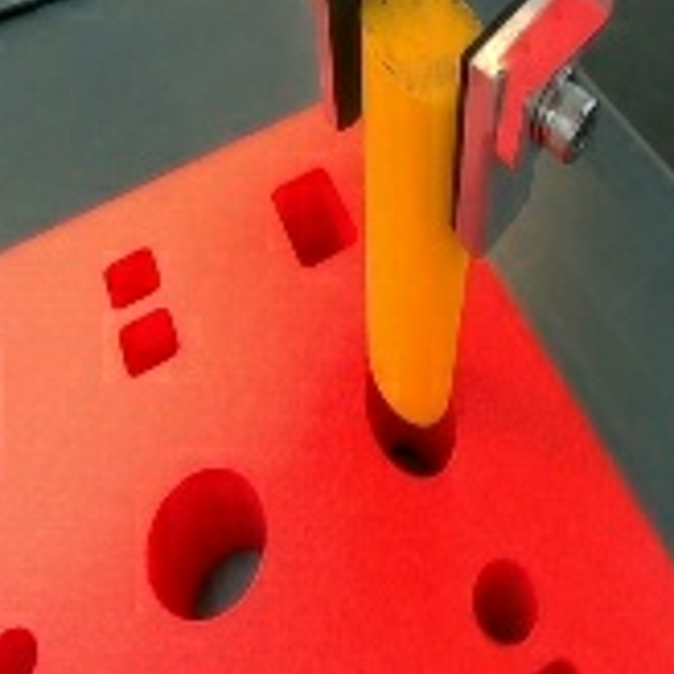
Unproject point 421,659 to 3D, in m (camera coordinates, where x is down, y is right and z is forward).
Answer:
(0.065, 0.023, 0.176)

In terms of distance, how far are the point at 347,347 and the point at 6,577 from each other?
0.375ft

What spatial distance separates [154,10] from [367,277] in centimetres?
30.3

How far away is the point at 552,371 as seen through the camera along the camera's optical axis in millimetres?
210

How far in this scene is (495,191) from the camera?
123mm

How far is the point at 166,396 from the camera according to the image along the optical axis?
0.721 feet

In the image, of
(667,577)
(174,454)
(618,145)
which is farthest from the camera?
(618,145)

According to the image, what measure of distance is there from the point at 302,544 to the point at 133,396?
71mm

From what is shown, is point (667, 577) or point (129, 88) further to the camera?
point (129, 88)

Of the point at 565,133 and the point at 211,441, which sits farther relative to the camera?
the point at 211,441

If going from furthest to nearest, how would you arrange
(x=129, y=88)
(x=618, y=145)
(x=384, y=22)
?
(x=129, y=88) → (x=618, y=145) → (x=384, y=22)

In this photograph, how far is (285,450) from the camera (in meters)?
0.207

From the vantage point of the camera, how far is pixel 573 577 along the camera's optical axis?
0.181m

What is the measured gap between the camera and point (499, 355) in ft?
0.703

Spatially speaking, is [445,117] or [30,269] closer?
[445,117]

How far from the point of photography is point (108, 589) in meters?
0.193

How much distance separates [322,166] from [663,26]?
178 millimetres

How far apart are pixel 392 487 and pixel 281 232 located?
0.296 feet

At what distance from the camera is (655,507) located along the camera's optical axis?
0.237 m

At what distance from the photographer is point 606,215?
301 mm

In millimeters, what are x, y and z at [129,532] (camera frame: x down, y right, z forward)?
(44, -62, 200)

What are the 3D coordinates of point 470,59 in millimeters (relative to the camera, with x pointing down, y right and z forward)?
(-36, 23, 108)
